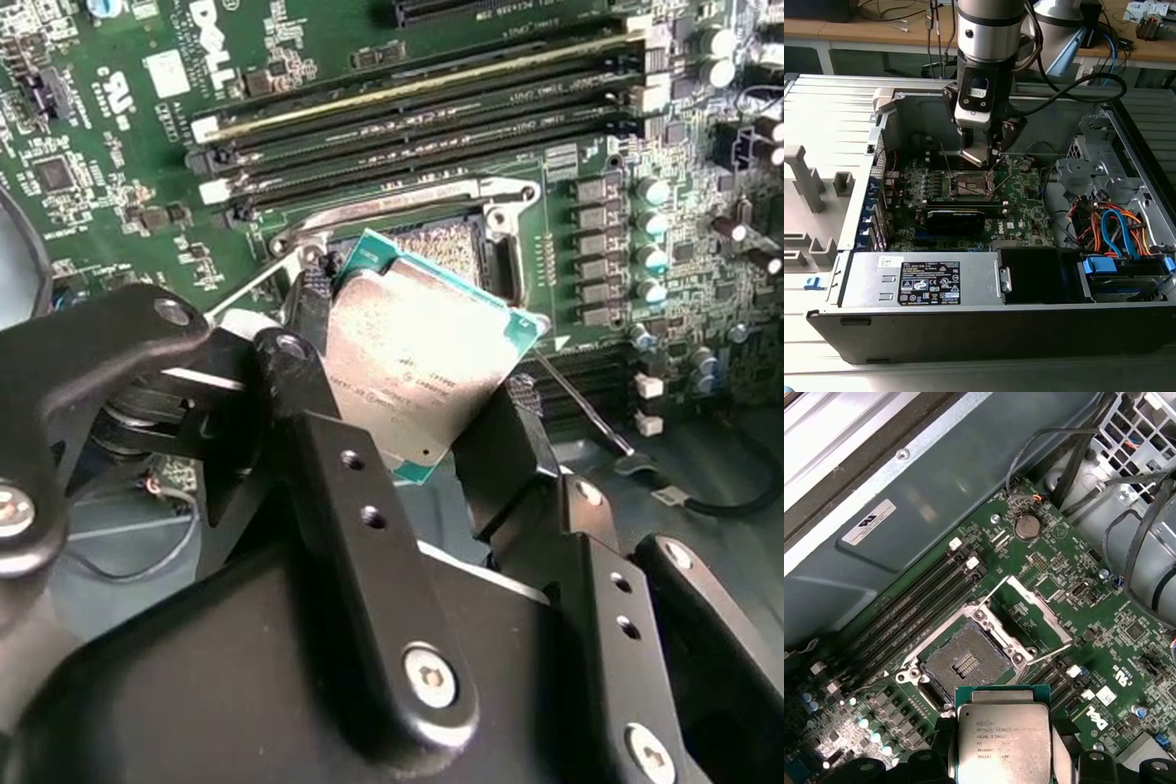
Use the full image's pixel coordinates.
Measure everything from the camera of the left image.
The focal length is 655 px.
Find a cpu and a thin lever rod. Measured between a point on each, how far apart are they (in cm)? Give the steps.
Cpu: at (415, 354), depth ≈ 14.3 cm
Thin lever rod: at (588, 415), depth ≈ 28.6 cm
Offset across the image ≈ 8.9 cm
Depth offset = 28.6 - 14.3 = 14.3 cm
Straight-line distance = sqrt(offset across the image^2 + depth offset^2) = sqrt(8.9^2 + 14.3^2) = 16.8 cm
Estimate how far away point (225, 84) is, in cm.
22.1
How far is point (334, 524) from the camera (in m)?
0.078
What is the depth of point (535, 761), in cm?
6.8
